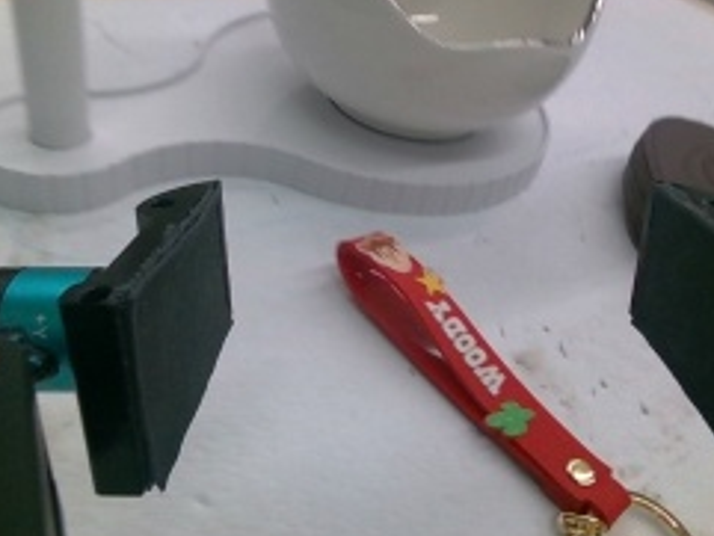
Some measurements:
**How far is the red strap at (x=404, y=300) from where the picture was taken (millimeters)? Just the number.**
195

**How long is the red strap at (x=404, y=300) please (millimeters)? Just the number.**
106

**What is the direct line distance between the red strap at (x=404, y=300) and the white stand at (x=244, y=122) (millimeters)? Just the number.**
107

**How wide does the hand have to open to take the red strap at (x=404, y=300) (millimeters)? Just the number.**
19

